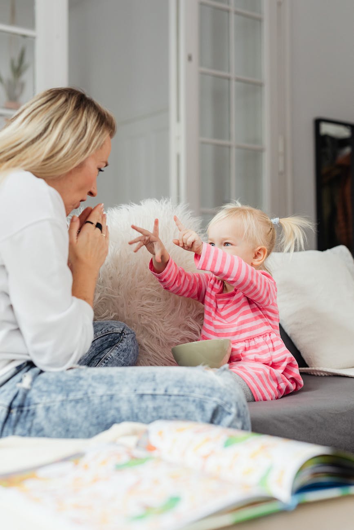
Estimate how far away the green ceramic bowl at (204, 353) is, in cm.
143.6
